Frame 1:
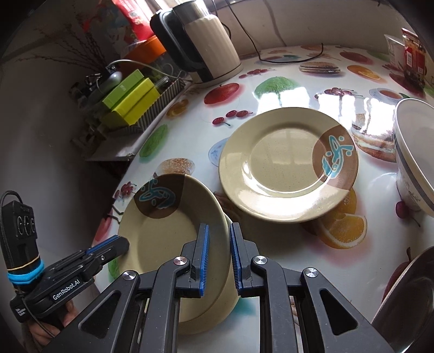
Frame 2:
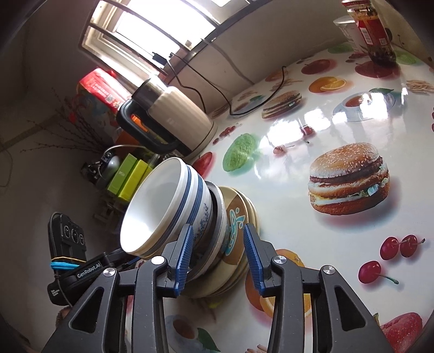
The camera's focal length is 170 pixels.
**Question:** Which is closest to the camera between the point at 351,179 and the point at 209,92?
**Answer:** the point at 351,179

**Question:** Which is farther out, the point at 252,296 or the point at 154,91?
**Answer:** the point at 154,91

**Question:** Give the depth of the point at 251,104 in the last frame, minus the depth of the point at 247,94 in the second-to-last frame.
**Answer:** 108 mm

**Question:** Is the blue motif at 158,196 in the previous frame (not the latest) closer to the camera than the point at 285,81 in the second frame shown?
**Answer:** yep

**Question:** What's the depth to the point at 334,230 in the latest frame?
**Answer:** about 118 mm

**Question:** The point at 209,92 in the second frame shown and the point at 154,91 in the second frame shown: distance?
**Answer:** about 251 mm

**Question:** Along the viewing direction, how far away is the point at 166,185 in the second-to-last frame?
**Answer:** about 170 mm

